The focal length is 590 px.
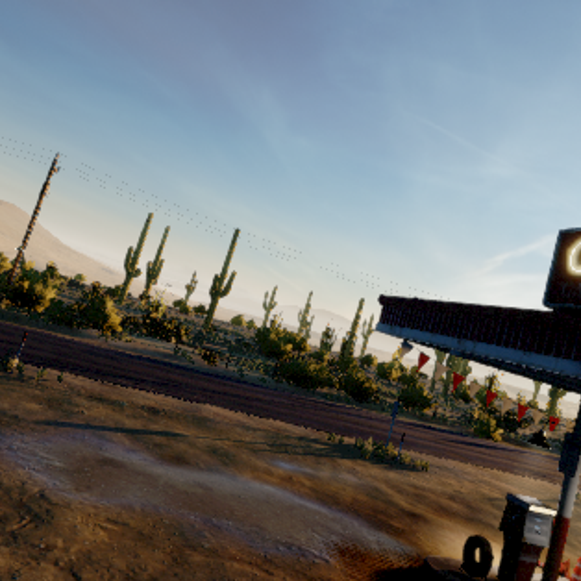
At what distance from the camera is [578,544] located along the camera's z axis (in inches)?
649

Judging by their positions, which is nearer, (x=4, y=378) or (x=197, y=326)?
(x=4, y=378)

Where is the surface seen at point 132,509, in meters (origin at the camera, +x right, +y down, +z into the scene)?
(-2.56, 3.56, 10.23)

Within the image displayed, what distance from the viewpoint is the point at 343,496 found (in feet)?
47.7

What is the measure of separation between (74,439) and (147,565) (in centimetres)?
534

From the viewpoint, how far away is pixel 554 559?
1159 centimetres

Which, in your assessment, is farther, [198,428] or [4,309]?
[4,309]

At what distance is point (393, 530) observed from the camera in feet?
43.1

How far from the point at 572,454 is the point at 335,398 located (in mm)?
21349

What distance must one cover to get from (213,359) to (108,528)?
76.6ft

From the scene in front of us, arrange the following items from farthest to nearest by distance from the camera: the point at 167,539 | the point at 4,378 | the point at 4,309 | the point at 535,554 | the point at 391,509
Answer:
the point at 4,309 > the point at 4,378 > the point at 391,509 > the point at 535,554 > the point at 167,539

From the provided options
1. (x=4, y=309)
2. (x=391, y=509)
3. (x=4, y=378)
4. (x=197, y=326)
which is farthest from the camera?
(x=197, y=326)

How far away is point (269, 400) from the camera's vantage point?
25155 mm

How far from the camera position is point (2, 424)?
1273 centimetres

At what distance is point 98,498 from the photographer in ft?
33.8

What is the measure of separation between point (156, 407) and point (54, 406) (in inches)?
131

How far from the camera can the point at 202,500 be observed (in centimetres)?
1159

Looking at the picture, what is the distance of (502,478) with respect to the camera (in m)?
22.6

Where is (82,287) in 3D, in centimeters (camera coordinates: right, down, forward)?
(-2302, -54, 6771)

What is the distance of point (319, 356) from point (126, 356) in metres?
32.1

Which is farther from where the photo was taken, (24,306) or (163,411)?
(24,306)

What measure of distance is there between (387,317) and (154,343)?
79.8ft

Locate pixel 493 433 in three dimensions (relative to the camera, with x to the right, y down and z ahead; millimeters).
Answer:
(12050, 8347, 35142)
